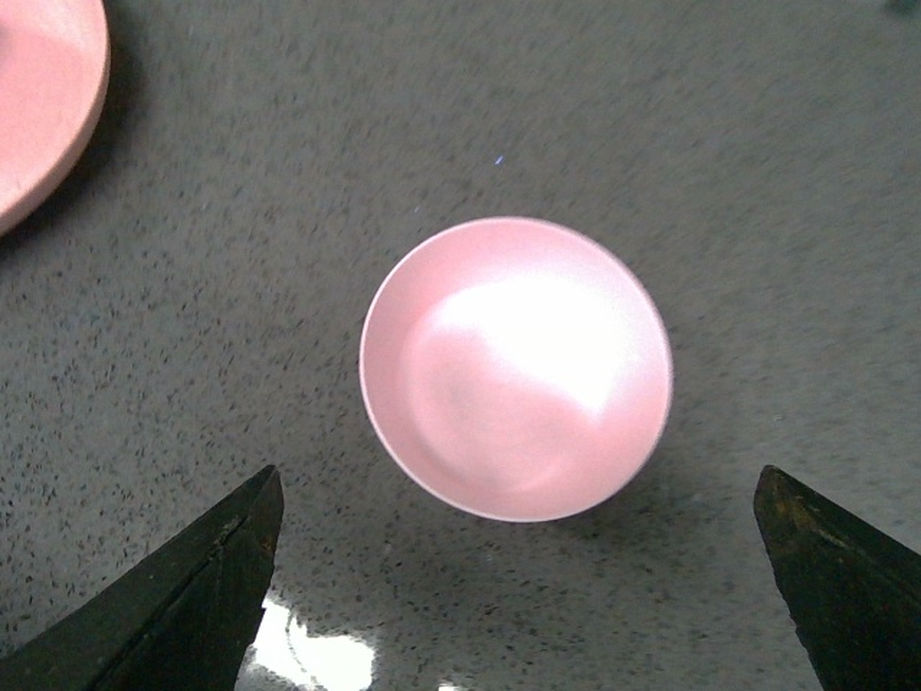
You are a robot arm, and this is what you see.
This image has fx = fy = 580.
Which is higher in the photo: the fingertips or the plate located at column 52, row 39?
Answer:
The plate located at column 52, row 39 is higher in the photo.
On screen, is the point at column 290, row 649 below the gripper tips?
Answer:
Yes.
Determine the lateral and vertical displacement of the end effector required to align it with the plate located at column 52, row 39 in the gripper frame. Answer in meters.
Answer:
Aligning the claw with the plate located at column 52, row 39 in the end effector's frame takes 0.215 meters to the left and 0.063 meters up.
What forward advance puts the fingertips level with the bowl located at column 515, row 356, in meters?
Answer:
To be level with the bowl located at column 515, row 356, the gripper must still advance 0.152 meters.
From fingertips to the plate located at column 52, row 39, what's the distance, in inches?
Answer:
Distance from the claw tips to the plate located at column 52, row 39 is estimated at 13.3 inches.
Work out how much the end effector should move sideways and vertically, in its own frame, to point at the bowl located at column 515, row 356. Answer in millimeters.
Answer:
The in-plane displacement from the gripper axis to the bowl located at column 515, row 356 amounts to 17 millimeters to the right and 64 millimeters down.
